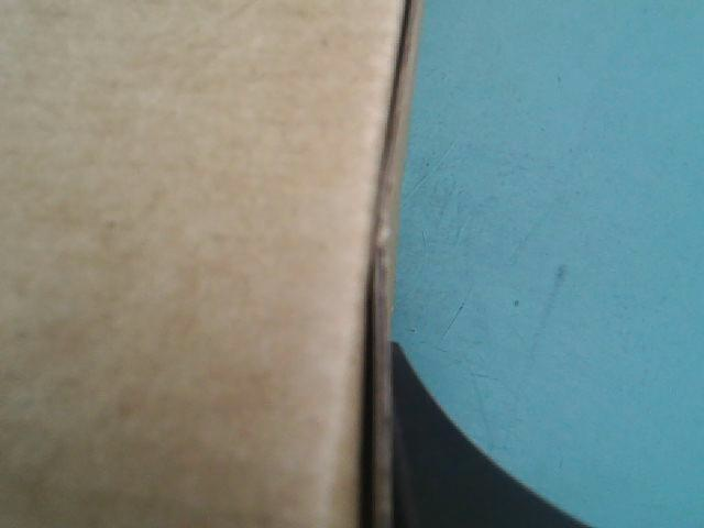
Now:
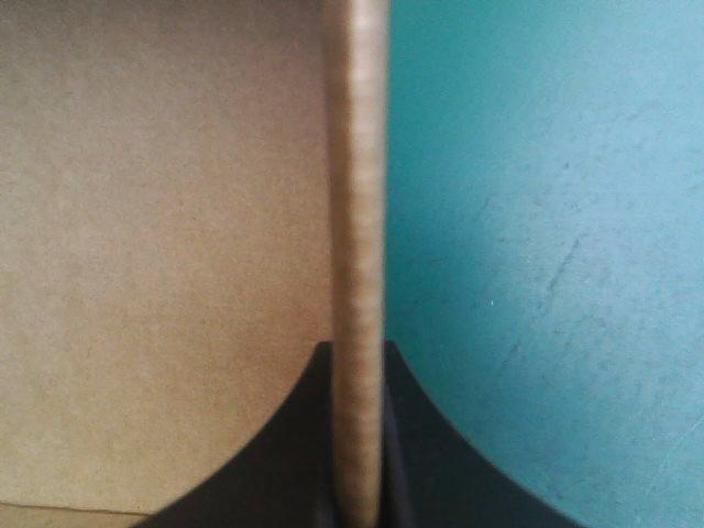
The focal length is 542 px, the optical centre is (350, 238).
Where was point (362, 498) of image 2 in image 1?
moved
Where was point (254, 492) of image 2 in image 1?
on the gripper
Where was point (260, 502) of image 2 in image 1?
on the gripper
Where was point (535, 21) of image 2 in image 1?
out of view
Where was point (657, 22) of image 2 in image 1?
out of view
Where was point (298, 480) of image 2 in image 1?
on the gripper
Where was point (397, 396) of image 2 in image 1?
on the gripper
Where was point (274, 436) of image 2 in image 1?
on the gripper
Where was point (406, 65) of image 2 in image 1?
out of view
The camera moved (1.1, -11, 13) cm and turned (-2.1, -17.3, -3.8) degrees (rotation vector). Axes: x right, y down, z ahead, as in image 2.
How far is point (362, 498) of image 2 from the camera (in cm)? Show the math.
In image 1: it moved, so can't triangulate
Depth ≈ 8.2 cm
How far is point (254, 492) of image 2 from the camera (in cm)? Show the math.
In image 1: it moves with the camera, so can't triangulate
Depth ≈ 6.5 cm
